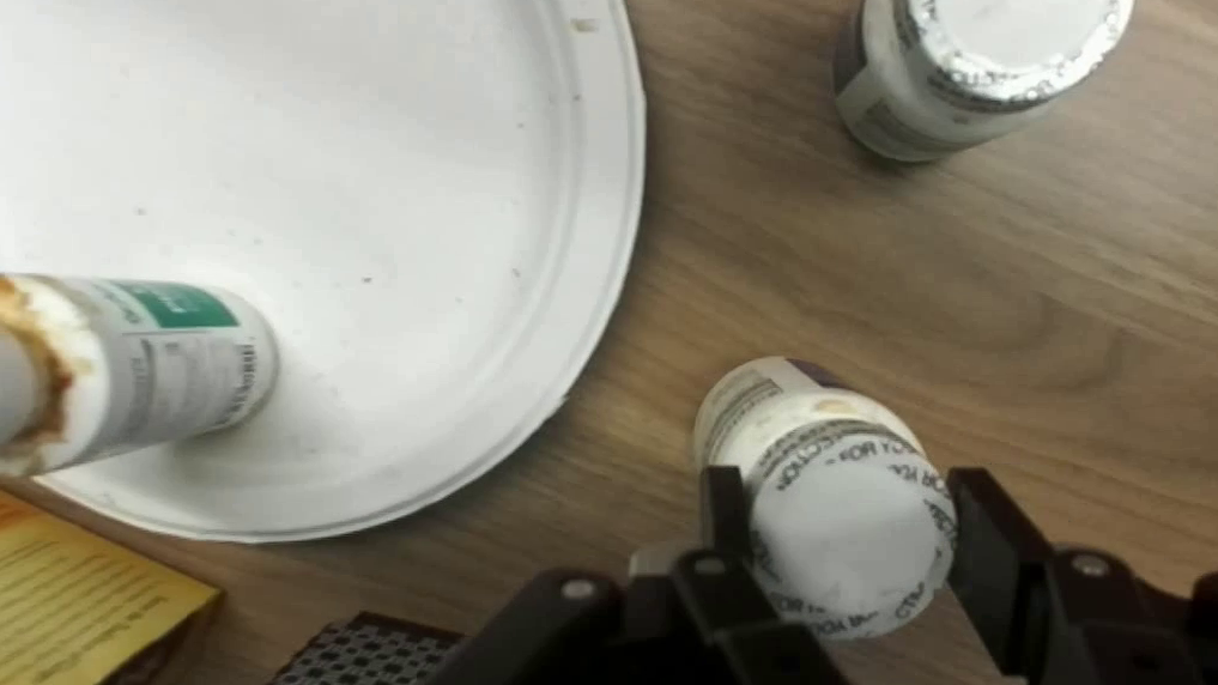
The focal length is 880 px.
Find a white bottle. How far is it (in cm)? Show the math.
Pixel: (80, 369)
Endpoints: (98, 279), (98, 456)
Size in the image = 456 - 279 = 177 px
True size ≈ 3.9 cm
Depth = focal length * true size / size in the image = 880 * 3.9 / 177 = 19.4 cm
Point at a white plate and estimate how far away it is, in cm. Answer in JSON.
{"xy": [326, 138], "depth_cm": 24.2}
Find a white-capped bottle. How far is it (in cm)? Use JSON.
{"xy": [969, 42], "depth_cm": 15.4}
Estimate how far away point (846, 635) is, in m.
0.164
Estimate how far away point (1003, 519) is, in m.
0.143
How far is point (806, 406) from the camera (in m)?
0.176
